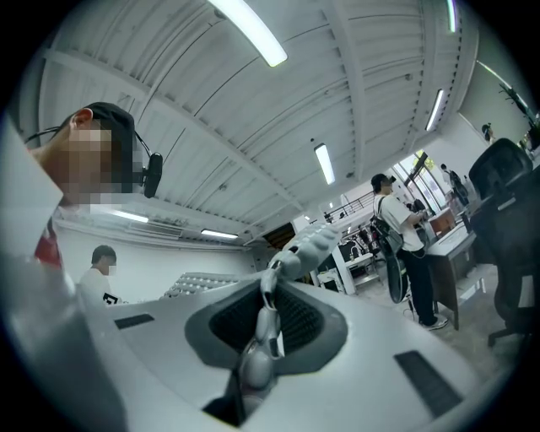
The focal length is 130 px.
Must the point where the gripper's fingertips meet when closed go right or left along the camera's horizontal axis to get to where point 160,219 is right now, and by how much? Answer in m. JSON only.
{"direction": "left", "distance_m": 3.398}

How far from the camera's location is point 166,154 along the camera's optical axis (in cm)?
197.8

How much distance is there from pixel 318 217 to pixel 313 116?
2.55 metres

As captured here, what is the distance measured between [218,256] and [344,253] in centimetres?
435.8

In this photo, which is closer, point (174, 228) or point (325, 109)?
point (325, 109)

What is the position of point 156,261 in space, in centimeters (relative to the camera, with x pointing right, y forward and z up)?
(-316.3, 267.9, -122.3)

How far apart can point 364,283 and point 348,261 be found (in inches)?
29.89

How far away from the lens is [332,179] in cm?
264.2

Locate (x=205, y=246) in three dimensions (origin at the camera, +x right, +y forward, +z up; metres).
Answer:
(-2.360, 4.165, -1.045)

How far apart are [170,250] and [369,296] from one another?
211.25 inches

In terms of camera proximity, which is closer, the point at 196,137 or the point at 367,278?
the point at 196,137

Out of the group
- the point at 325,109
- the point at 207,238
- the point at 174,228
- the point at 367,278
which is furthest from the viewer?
the point at 207,238

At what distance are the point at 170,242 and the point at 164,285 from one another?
1301 millimetres

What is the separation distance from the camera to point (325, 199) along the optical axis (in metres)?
3.64

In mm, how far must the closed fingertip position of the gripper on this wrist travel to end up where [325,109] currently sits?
2673

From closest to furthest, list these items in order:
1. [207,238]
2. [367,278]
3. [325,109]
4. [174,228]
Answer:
1. [325,109]
2. [367,278]
3. [174,228]
4. [207,238]

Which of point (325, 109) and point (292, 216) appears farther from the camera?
point (292, 216)

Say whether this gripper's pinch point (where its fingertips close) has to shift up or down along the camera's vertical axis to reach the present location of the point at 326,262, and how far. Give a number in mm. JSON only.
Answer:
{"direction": "down", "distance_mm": 1234}

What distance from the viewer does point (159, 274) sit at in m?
2.57

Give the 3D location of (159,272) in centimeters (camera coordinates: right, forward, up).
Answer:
(-303.8, 260.7, -147.4)

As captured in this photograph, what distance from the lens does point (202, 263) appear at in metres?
3.87

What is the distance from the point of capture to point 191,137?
1882 mm

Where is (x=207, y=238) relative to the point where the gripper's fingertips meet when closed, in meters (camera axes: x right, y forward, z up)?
(-2.414, 4.321, -0.732)

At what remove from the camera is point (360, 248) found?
10.641ft

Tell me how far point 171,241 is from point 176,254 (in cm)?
42.6

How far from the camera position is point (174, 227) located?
3.51m

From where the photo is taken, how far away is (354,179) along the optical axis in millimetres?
3297
